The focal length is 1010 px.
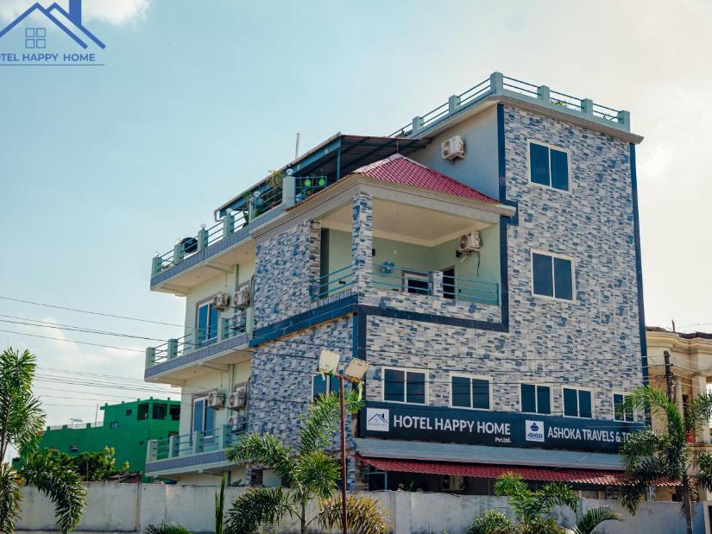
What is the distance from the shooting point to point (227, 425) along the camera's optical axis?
36466 millimetres

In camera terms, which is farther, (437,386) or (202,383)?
(202,383)

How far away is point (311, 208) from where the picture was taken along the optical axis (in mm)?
32525

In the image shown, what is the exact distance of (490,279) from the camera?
32.3 m

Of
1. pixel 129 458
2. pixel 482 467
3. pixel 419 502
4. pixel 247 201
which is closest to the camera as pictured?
pixel 419 502

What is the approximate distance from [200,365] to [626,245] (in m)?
16.5

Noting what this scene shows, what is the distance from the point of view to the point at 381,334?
29162mm

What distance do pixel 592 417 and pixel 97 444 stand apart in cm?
3539

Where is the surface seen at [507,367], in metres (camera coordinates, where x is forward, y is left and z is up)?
(31.31, -4.72, -3.15)

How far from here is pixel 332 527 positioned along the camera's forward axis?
74.8 feet

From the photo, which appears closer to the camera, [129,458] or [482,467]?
[482,467]

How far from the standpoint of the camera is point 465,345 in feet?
100

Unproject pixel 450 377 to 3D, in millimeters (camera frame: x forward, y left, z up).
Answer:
(29977, -2808, -3297)

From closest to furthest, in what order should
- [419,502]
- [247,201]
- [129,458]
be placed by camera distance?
[419,502]
[247,201]
[129,458]

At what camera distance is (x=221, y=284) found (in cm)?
4049

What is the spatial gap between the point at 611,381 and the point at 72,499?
19.8 metres

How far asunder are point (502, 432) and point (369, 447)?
473cm

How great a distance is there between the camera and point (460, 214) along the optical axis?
31.5 metres

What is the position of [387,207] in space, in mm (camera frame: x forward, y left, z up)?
(31469, -973, 1863)

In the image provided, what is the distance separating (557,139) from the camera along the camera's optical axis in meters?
34.7

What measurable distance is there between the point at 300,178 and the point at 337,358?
15.3m

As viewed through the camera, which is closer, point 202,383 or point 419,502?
point 419,502

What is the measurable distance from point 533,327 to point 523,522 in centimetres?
852
